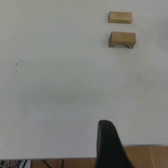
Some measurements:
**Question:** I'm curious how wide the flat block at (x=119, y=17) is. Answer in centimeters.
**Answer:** 2.9 cm

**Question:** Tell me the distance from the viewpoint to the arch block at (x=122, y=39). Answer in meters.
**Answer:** 0.529 m

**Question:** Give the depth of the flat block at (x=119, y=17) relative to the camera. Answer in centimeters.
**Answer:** 57.5 cm

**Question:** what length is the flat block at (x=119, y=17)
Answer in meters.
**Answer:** 0.061 m

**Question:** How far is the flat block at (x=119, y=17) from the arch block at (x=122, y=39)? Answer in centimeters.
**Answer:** 8.2 cm

